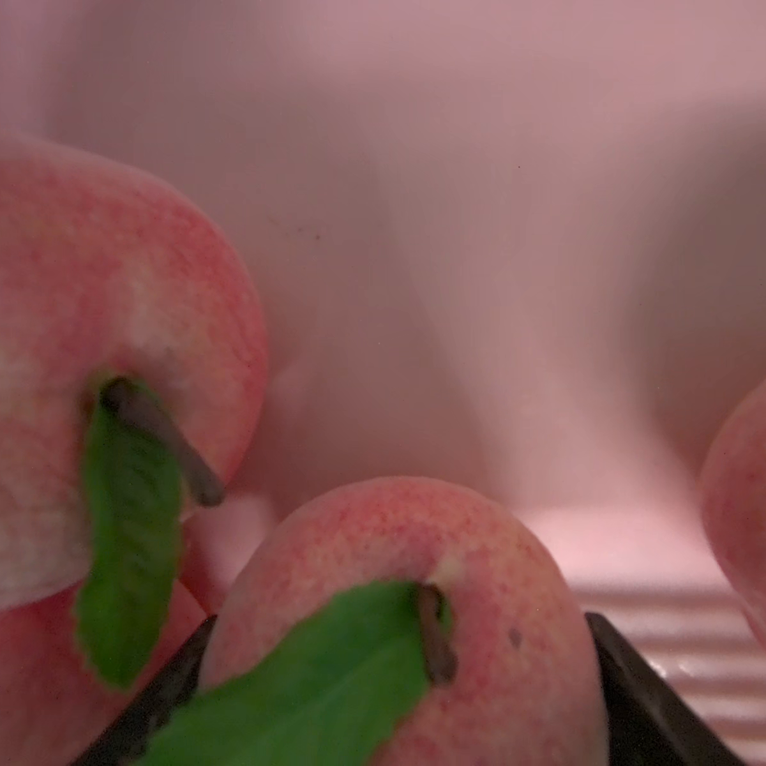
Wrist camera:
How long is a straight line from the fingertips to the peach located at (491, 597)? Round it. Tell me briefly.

Looks like 3 centimeters.

